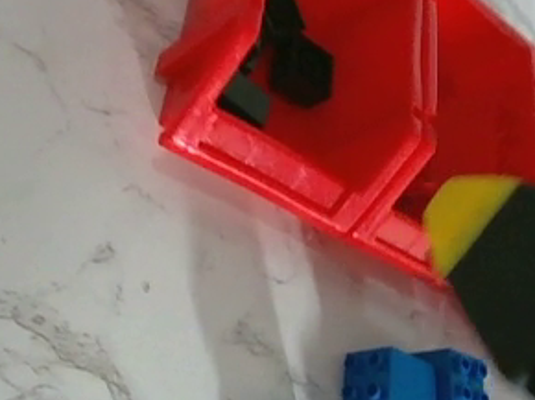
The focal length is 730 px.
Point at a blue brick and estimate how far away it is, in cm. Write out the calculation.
Location: (388, 386)
Edges: (342, 386), (434, 386)
Size in pixels = 434 - 342 = 92 px
Physical size ≈ 5.0 cm
Depth = focal length * physical size / size in pixels = 730 * 5.0 / 92 = 39.7 cm
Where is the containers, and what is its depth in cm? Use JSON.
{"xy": [225, 137], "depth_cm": 34.2}
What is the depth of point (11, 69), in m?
0.330
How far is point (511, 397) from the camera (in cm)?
48.5
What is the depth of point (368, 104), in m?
0.401
